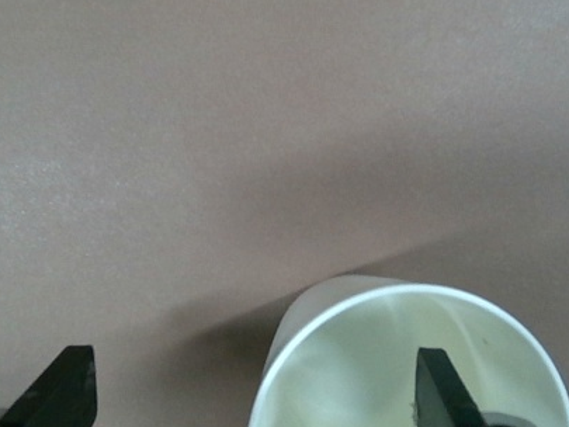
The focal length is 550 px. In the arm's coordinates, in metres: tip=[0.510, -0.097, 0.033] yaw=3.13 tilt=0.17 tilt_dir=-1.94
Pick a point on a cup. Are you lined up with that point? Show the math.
Cup: at (356, 389)
Spot straight below the gripper: (255, 377)
Gap right in the image ≈ 0.037 m
Gap up in the image ≈ -0.018 m
Image right, in the arm's axes = (cos(yaw), sin(yaw)) = (cos(3.13), sin(3.13)) = (-1.000, 0.012)
Image up, in the arm's axes = (-sin(yaw), cos(yaw)) = (-0.012, -1.000)
Move = gap right · image right + gap up · image up = 0.037 · (-1.000, 0.012) + (-0.018) · (-0.012, -1.000) = (-0.037, 0.018) m
Goal = tip + move = (0.510, -0.097) + (-0.037, 0.018) = (0.473, -0.079) m
Length of the move = √((-0.037)² + 0.018²) = 0.041 m
Lined up (within 0.02 m)? 0.041 ≥ 0.02, so no
